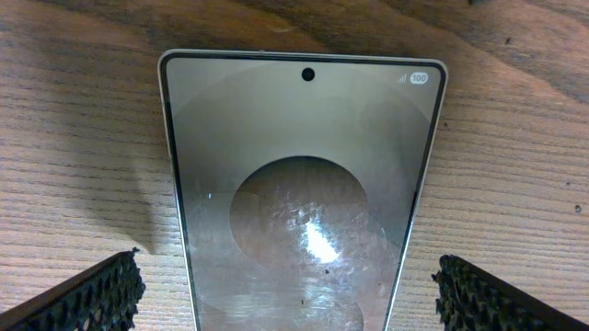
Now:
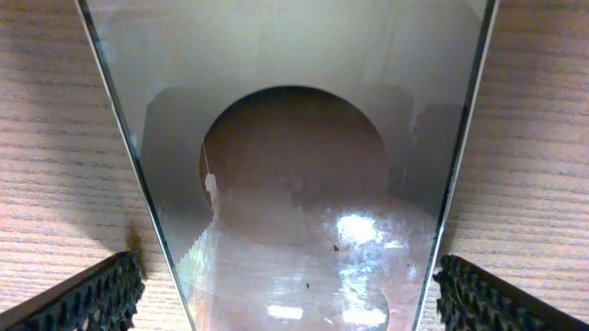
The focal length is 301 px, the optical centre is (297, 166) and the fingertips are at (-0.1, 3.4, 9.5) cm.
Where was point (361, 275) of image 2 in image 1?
[344, 292]
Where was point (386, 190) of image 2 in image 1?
[366, 227]
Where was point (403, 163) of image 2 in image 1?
[378, 208]
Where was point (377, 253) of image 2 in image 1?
[357, 275]
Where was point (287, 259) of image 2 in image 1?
[288, 280]
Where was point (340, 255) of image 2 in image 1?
[329, 276]
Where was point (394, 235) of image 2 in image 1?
[370, 261]
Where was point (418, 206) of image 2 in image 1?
[388, 240]
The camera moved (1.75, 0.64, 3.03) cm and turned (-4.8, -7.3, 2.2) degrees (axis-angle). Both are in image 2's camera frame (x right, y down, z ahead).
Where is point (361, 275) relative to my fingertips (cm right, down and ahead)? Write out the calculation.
Same point in image 1: (344, 292)
Lens distortion: small
Corrected for the turn = (344, 292) rotated by (4.8, 7.3, -2.2) degrees = (387, 264)
Parallax in x = 387 - 361 = 26 px
Pixels from centre = 387 - 297 = 90 px
Depth = (focal length * move right - pixels from centre * move ahead) / parallax = (301 * 1.75 - 90 * 3.03) / 26 = (526.75 - 272.7) / 26 = 254.05 / 26 = 9.8 cm
Right of the camera = (x - centre x) * depth / focal length = (361 - 297) * 9.8 / 301 = 2.1 cm
Down from the camera = (y - centre y) * depth / focal length = (275 - 166) * 9.8 / 301 = 3.5 cm
Offset = (right, down, depth) - fingertips = (2.1, 3.5, 9.8) - (-0.1, 3.4, 9.5) = (2.2, 0.1, 0.3) cm
Between the fingers? maybe
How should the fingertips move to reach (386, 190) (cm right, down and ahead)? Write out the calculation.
Same point in image 1: (366, 227)
Lens distortion: small, but the point shifts too little to triangulate reliably
Estimated depth ~ 8.5 cm
Right of the camera = (x - centre x) * depth / focal length = (386 - 297) * 8.5 / 301 = 2.5 cm
Down from the camera = (y - centre y) * depth / focal length = (190 - 166) * 8.5 / 301 = 0.7 cm
Offset = (right, down, depth) - fingertips = (2.5, 0.7, 8.5) - (-0.1, 3.4, 9.5) = (2.6, -2.7, -1.0) cm
Between the fingers? no
